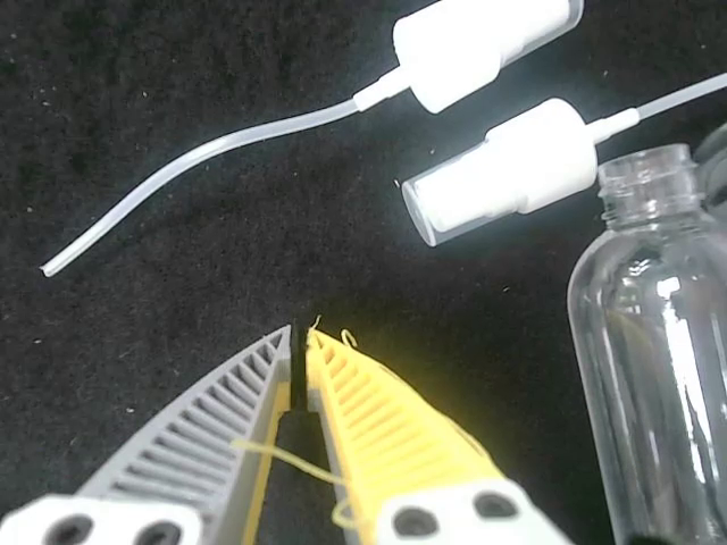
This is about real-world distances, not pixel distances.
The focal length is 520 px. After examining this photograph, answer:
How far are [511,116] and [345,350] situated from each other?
0.09 m

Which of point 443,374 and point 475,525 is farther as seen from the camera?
point 443,374

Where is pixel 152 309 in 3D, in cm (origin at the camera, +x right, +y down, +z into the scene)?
(-6.3, 1.5, 16.8)

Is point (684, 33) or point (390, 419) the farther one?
point (684, 33)

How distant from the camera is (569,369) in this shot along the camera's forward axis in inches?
6.56

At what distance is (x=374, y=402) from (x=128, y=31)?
14.3 cm

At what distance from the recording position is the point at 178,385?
0.17m

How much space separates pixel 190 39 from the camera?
0.17 m

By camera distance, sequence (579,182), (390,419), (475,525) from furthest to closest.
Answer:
1. (579,182)
2. (390,419)
3. (475,525)

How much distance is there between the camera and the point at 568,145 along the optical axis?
13.6cm

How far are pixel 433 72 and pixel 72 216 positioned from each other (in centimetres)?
12.3

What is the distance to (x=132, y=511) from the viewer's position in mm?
73

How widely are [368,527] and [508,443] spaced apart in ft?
0.33

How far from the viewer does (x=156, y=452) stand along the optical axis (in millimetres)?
89

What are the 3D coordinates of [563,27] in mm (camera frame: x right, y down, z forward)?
(61, -67, 147)

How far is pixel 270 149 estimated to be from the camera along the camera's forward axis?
16.7 cm

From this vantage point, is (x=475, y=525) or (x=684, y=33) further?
(x=684, y=33)

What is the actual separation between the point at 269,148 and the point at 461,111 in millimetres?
62

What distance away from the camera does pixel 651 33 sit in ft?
0.52

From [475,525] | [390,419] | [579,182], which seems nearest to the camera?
[475,525]

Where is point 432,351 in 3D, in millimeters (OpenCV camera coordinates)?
(27, 28, 167)

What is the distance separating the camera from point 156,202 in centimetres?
16.8

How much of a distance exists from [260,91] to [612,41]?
0.364 feet
